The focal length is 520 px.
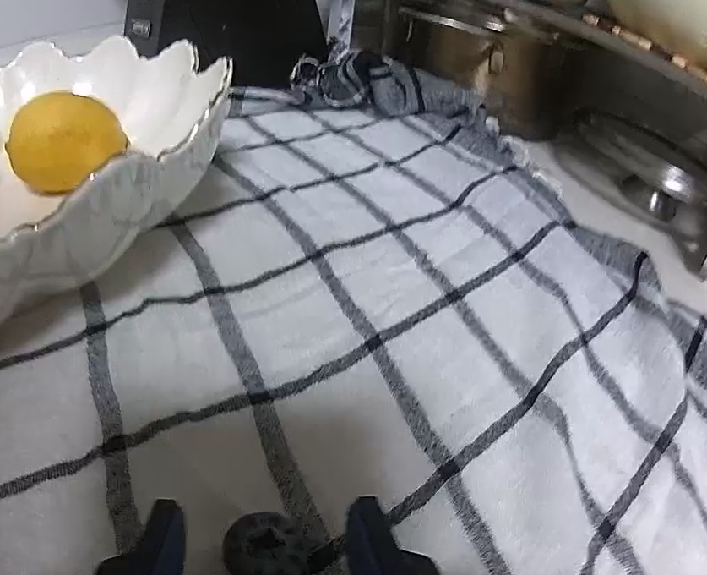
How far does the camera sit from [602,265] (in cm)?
27.1

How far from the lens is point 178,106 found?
267 millimetres

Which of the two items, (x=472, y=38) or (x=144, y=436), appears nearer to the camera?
(x=144, y=436)

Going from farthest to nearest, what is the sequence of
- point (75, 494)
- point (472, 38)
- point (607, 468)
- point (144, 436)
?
point (472, 38)
point (607, 468)
point (144, 436)
point (75, 494)

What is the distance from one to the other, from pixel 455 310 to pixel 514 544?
0.355 feet

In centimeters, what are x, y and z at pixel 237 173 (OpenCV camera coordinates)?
(-6.6, -6.8, 29.9)

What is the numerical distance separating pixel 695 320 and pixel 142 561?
27.6 centimetres

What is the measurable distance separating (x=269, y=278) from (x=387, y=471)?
102mm

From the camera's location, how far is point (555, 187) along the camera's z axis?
1.170ft

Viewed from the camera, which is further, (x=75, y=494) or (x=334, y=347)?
(x=334, y=347)

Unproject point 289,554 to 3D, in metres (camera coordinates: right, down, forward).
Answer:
(-0.015, 0.066, 0.117)

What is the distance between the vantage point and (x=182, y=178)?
189 mm

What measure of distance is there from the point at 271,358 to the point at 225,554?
7.9 centimetres

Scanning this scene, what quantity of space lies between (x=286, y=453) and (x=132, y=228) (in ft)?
0.305

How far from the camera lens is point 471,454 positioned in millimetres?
166

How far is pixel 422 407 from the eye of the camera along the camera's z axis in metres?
0.179

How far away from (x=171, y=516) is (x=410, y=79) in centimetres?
38.9

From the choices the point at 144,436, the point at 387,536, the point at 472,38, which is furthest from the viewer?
the point at 472,38

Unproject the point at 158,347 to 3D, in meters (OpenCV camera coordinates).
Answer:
(-0.071, 0.021, 0.180)

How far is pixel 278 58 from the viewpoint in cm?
39.9

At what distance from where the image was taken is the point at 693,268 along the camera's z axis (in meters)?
0.333

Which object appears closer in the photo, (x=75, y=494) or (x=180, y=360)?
(x=75, y=494)

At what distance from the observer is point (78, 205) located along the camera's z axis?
0.135m
